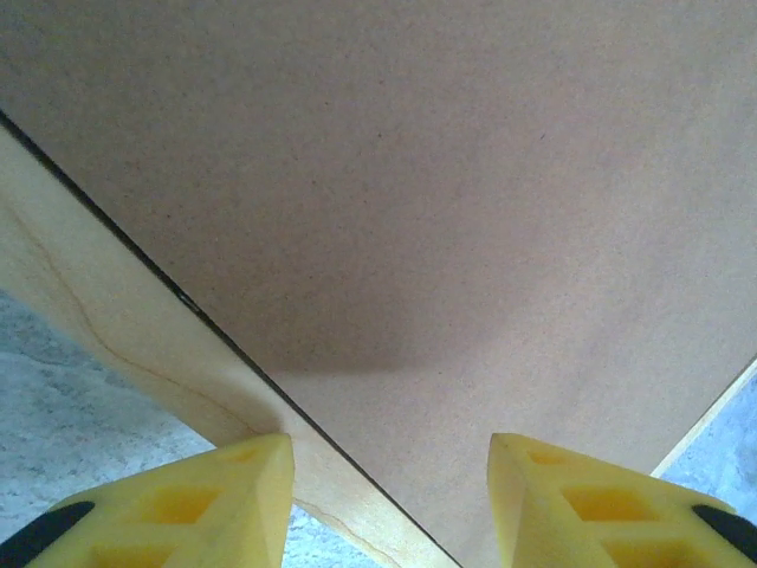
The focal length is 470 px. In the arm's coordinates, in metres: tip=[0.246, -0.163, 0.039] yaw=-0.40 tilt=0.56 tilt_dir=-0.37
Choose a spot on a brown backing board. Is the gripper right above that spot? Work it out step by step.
Brown backing board: at (466, 218)
Going straight down, the gripper lands at: (346, 405)
Error right in the picture ~ 0.033 m
Error up in the picture ~ 0.040 m
Picture right, in the arm's axes = (cos(yaw), sin(yaw)) = (cos(-0.40), sin(-0.40)) = (0.921, -0.389)
Picture up, in the arm's axes = (-sin(yaw), cos(yaw)) = (0.389, 0.921)
Move = error right * picture right + error up * picture up = 0.033 * (0.921, -0.389) + 0.040 * (0.389, 0.921) = (0.046, 0.024) m
New position = tip + move = (0.246, -0.163) + (0.046, 0.024) = (0.292, -0.139) m
Length of the move = sqrt(0.046**2 + 0.024**2) = 0.052 m
Lined up (within 0.02 m)? 0.052 >= 0.02, so no
